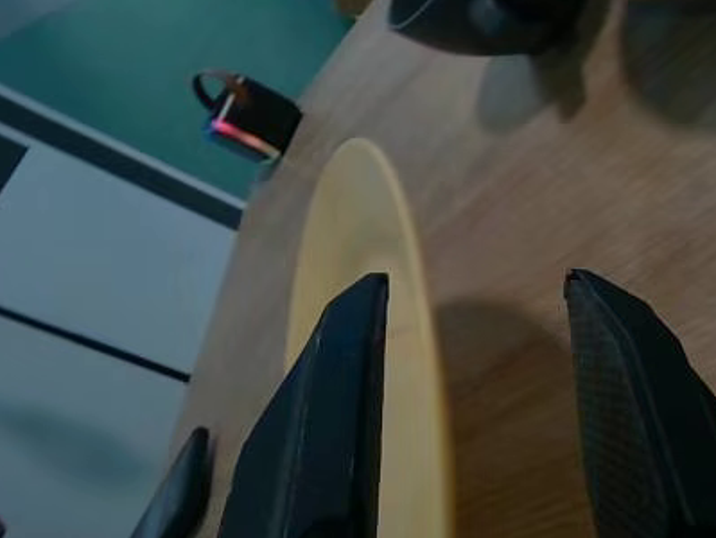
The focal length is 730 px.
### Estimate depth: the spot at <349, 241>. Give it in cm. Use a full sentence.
The distance between the lens and the spot at <349, 241> is 24.8 cm.

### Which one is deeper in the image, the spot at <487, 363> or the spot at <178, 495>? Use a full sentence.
Of the spot at <178, 495> and the spot at <487, 363>, the more distant from the viewpoint is the spot at <178, 495>.

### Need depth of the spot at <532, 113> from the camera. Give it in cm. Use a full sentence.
Seen from the camera, the spot at <532, 113> lies at a depth of 28.9 cm.

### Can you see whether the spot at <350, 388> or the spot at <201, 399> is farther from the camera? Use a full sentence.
Comparing the spot at <350, 388> with the spot at <201, 399>, the object at greater depth is the spot at <201, 399>.

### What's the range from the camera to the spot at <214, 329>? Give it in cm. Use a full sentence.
Along the camera's viewing axis, the spot at <214, 329> is 70.8 cm out.

